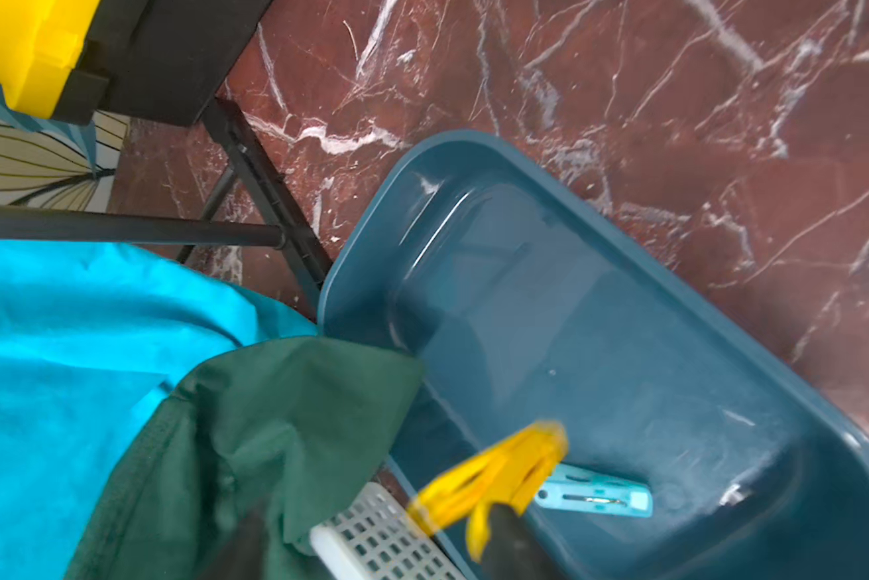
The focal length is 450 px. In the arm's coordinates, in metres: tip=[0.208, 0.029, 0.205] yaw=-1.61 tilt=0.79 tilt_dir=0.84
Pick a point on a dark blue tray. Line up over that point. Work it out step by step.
Dark blue tray: pixel (783, 431)
Where the gripper would land: (590, 376)
Error right in the image ≈ 0.079 m
Error up in the image ≈ -0.012 m
Image right, in the arm's axes = (cos(yaw), sin(yaw)) = (cos(-1.61), sin(-1.61)) = (-0.039, -0.999)
Image up, in the arm's axes = (-sin(yaw), cos(yaw)) = (0.999, -0.039)
Move = error right × image right + error up × image up = 0.079 × (-0.039, -0.999) + (-0.012) × (0.999, -0.039) = (-0.015, -0.078) m
New position = tip + move = (0.208, 0.029) + (-0.015, -0.078) = (0.193, -0.049) m
Distance to move = √((-0.015)² + (-0.078)²) = 0.079 m
Lined up to begin with (within 0.02 m)? 0.079 ≥ 0.02, so no
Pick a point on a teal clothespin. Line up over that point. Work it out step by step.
Teal clothespin: pixel (592, 494)
Where the gripper would land: (590, 376)
Error right in the image ≈ 0.004 m
Error up in the image ≈ -0.055 m
Image right, in the arm's axes = (cos(yaw), sin(yaw)) = (cos(-1.61), sin(-1.61)) = (-0.039, -0.999)
Image up, in the arm's axes = (-sin(yaw), cos(yaw)) = (0.999, -0.039)
Move = error right × image right + error up × image up = 0.004 × (-0.039, -0.999) + (-0.055) × (0.999, -0.039) = (-0.055, -0.002) m
New position = tip + move = (0.208, 0.029) + (-0.055, -0.002) = (0.153, 0.027) m
Distance to move = √((-0.055)² + (-0.002)²) = 0.055 m
Lined up to begin with (within 0.02 m)? 0.055 ≥ 0.02, so no
